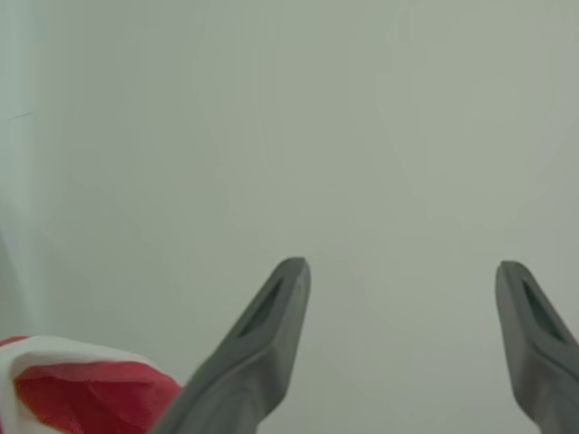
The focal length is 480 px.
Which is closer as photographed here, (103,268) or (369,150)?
(369,150)

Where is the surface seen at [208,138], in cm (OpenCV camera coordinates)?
(-12.1, -12.0, 78.6)

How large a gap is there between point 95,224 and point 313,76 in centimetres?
46.9

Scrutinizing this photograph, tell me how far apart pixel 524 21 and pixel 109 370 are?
0.582 meters

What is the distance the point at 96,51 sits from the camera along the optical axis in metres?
0.888

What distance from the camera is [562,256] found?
528mm

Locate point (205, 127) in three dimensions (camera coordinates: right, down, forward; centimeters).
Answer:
(-12.5, -13.7, 78.9)

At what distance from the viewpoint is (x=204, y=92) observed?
30.95 inches

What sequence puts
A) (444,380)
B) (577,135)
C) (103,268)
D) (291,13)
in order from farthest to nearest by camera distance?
(103,268), (291,13), (444,380), (577,135)

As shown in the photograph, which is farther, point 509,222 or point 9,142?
point 9,142

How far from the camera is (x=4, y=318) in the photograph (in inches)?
40.68

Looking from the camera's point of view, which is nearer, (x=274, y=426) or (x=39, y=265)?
(x=274, y=426)

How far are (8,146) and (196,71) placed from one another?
432mm

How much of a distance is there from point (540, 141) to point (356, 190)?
25.7 cm

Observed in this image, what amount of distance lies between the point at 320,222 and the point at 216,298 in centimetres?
21.9

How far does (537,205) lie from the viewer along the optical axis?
1.781 ft

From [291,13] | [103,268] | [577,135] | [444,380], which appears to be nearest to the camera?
[577,135]

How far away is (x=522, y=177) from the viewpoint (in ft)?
1.811

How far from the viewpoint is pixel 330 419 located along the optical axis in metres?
0.697

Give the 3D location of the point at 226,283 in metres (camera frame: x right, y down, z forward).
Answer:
(-0.096, 0.106, 0.779)

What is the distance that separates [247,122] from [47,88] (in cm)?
41.1

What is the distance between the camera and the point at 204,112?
2.585ft

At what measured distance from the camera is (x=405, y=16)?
2.044ft
